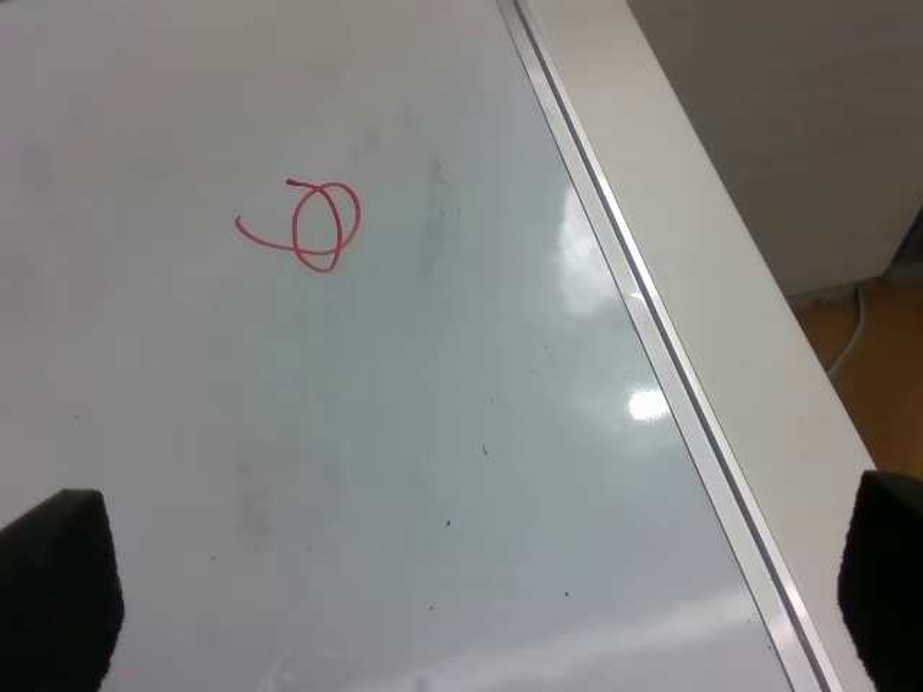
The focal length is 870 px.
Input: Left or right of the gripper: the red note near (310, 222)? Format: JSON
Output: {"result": "left"}
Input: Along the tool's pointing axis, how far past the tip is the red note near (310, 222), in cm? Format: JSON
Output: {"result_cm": 37.3}
